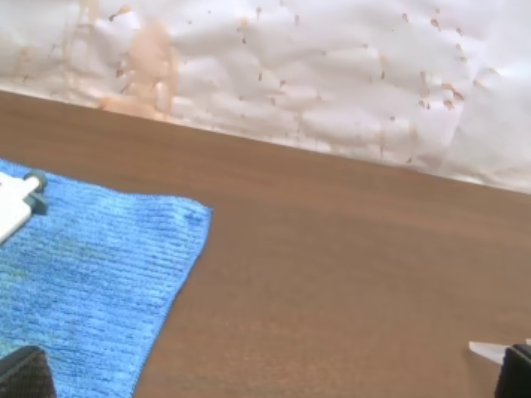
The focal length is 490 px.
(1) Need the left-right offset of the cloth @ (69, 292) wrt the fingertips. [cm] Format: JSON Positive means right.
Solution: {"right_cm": -14.5}
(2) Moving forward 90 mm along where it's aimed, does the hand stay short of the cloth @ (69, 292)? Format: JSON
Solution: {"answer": true}
